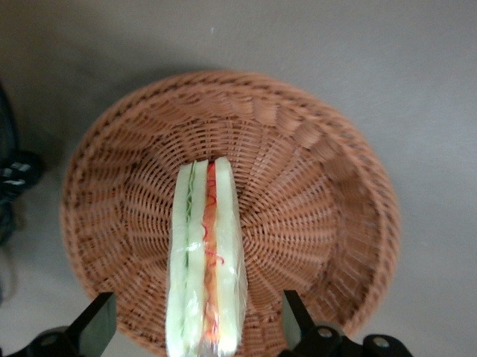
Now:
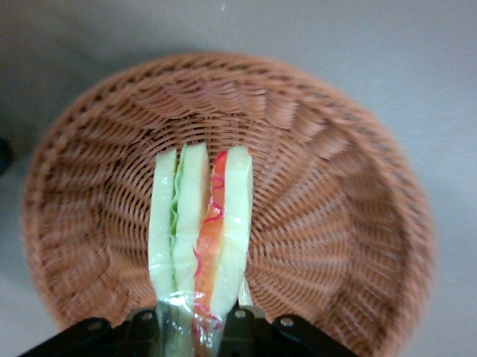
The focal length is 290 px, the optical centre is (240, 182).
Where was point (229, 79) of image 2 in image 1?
[222, 90]
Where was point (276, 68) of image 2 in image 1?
[257, 79]
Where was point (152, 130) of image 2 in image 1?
[161, 136]
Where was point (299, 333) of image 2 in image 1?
on the gripper
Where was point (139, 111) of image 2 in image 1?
[150, 121]
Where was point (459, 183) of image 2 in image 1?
[422, 160]
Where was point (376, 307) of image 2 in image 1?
[360, 270]
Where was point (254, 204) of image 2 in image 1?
[250, 191]
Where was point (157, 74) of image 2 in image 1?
[164, 90]
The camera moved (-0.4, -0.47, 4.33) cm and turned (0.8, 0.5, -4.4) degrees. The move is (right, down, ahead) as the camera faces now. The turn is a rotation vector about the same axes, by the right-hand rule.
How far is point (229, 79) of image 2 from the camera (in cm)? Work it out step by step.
Same point in image 1: (222, 90)
Lens distortion: small
Corrected for the turn = (222, 90) rotated by (-0.8, -0.5, 4.4) degrees = (226, 93)
Shift in y = 93 - 79 = 14 px
Pixels from centre = 93 - 182 = -89 px
Depth = (focal length * move down - pixels from centre * move ahead) / shift = (290 * (-0.47) - (-89) * 4.33) / 14 = (-136.3 - (-385.37)) / 14 = 249.07 / 14 = 17.8 cm
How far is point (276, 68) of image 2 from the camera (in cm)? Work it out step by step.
Same point in image 1: (257, 79)
Lens distortion: small
Corrected for the turn = (257, 79) rotated by (-0.8, -0.5, 4.4) degrees = (262, 85)
Shift in y = 85 - 68 = 17 px
Pixels from centre = 85 - 182 = -97 px
Depth = (focal length * move down - pixels from centre * move ahead) / shift = (290 * (-0.47) - (-97) * 4.33) / 17 = (-136.3 - (-420.01)) / 17 = 283.71 / 17 = 16.7 cm
